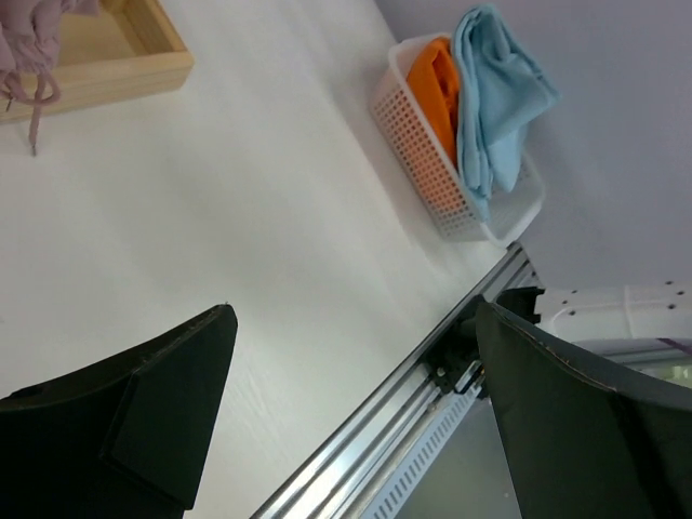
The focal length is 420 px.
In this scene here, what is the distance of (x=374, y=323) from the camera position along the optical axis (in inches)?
22.95

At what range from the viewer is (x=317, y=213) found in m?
0.574

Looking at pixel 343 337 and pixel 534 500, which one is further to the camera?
pixel 343 337

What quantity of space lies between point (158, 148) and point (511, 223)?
21.47 inches

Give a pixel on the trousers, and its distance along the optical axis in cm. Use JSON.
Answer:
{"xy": [497, 92], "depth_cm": 60.6}

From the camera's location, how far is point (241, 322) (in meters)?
0.465

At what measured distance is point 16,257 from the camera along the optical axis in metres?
0.356

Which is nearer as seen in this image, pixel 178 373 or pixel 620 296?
pixel 178 373

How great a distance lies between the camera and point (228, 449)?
0.419m

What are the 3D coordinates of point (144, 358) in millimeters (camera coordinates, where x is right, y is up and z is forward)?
(-48, -23, 96)

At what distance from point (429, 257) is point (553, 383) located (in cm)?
61.1

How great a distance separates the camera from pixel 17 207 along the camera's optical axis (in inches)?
14.43

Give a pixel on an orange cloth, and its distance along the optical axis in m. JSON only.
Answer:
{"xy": [433, 70], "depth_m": 0.586}

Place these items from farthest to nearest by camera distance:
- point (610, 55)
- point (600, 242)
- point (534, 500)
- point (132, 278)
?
point (600, 242) → point (610, 55) → point (132, 278) → point (534, 500)

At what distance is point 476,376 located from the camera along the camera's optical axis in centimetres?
67.6

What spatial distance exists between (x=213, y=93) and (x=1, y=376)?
0.372m

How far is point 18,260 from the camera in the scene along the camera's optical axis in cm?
35.7

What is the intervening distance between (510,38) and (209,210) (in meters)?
0.477

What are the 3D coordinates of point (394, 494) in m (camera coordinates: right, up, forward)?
(0.053, -0.293, 0.524)
